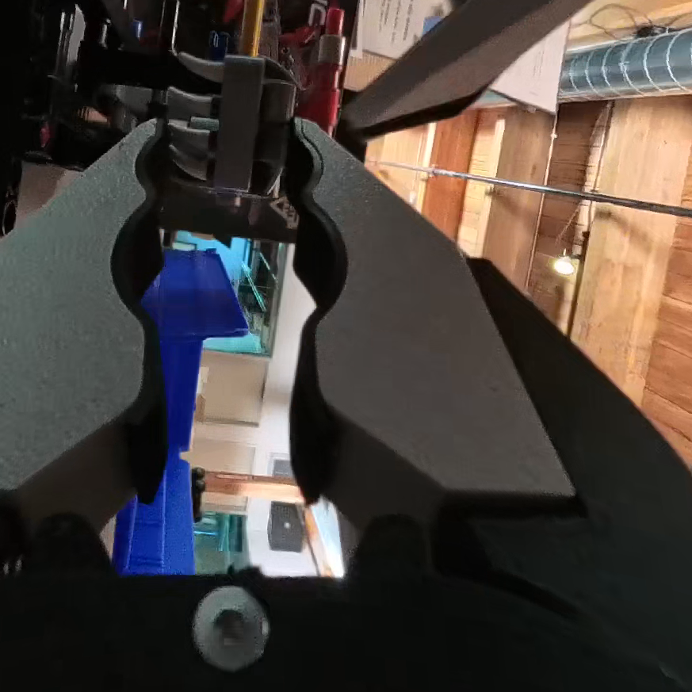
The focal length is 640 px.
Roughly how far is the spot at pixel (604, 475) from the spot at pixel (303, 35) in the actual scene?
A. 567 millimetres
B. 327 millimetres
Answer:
B
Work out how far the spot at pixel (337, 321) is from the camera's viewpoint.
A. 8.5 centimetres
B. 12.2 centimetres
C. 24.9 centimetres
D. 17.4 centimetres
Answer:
A
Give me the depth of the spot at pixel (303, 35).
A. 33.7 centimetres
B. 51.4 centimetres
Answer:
A
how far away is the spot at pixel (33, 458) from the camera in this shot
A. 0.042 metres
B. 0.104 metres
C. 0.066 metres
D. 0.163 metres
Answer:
C
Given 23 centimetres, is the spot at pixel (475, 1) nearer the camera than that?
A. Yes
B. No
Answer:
A
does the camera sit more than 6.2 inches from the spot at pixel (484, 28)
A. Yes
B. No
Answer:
B
